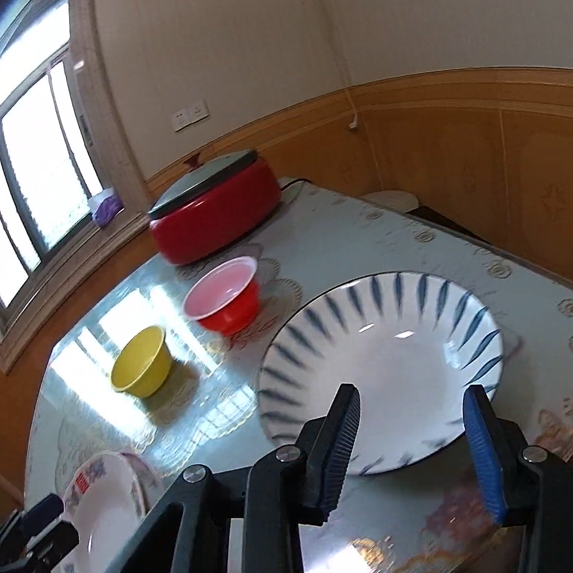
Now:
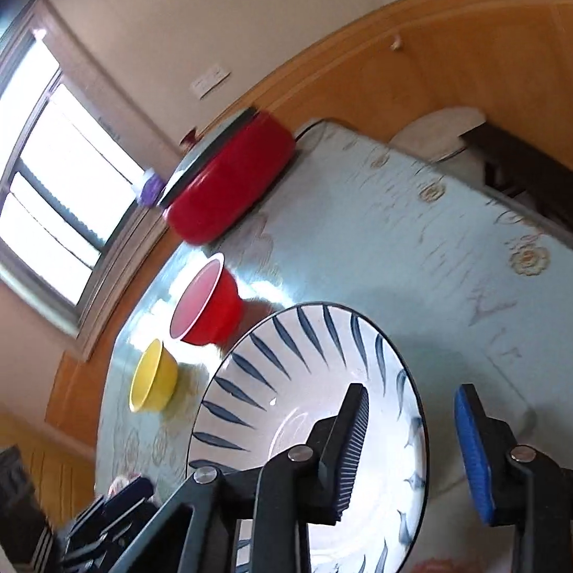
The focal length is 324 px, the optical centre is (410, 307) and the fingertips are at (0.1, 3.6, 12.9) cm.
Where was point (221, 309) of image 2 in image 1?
[245, 299]
